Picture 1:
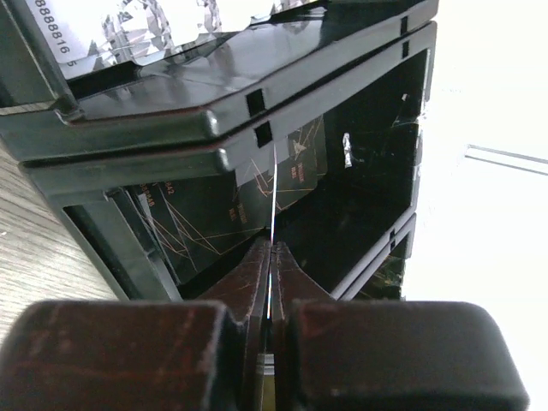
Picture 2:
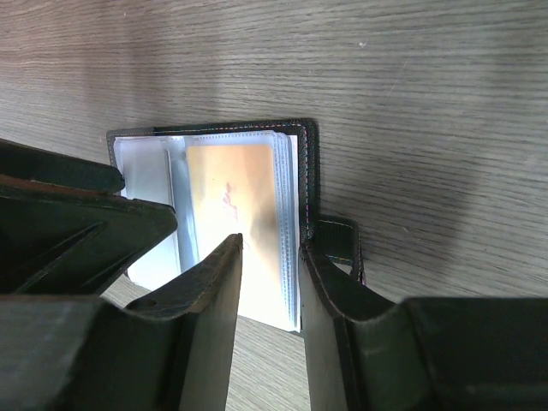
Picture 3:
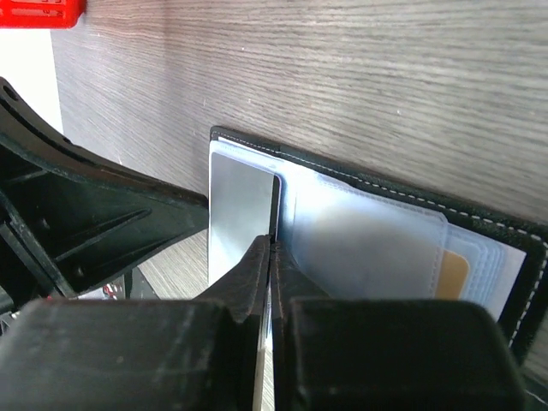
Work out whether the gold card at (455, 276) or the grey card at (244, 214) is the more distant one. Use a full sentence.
Of the pair the gold card at (455, 276) and the grey card at (244, 214), the one farther out is the grey card.

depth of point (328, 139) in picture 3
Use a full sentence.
As far as I can tell, point (328, 139) in picture 3 is 12.4 centimeters from the camera.

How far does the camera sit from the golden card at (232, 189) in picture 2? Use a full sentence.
In camera coordinates, the golden card at (232, 189) in picture 2 has a depth of 16.1 centimeters.

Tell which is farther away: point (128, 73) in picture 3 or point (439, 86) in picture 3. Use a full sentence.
Of point (128, 73) in picture 3 and point (439, 86) in picture 3, the one farther from the camera is point (128, 73) in picture 3.

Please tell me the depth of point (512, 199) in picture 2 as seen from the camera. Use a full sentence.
Point (512, 199) in picture 2 has a depth from the camera of 10.6 centimeters.

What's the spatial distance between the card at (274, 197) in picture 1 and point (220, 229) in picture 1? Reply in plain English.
Straight-line distance, the card at (274, 197) in picture 1 to point (220, 229) in picture 1: 4.4 centimeters.

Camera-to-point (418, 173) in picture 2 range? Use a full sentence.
From the lens, point (418, 173) in picture 2 is about 12.0 centimeters away.

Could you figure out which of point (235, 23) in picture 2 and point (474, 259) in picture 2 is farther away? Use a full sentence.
Comparing point (235, 23) in picture 2 with point (474, 259) in picture 2, the object at greater depth is point (235, 23) in picture 2.

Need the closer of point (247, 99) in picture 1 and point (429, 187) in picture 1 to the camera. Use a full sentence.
Weighing point (247, 99) in picture 1 against point (429, 187) in picture 1 for camera distance, the nearer is point (247, 99) in picture 1.

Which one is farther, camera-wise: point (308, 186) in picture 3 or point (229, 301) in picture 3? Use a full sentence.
Comparing how far point (308, 186) in picture 3 and point (229, 301) in picture 3 are from the camera, the farther is point (308, 186) in picture 3.

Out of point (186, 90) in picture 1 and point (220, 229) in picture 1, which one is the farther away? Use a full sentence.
Comparing how far point (186, 90) in picture 1 and point (220, 229) in picture 1 are from the camera, the farther is point (220, 229) in picture 1.

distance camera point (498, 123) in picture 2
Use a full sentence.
The distance between the camera and point (498, 123) in picture 2 comes out to 10.3 centimeters.

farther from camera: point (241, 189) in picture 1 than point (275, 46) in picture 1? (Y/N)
Y

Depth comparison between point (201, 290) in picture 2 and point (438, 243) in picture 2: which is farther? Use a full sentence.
Of point (201, 290) in picture 2 and point (438, 243) in picture 2, the more distant from the viewpoint is point (438, 243) in picture 2.

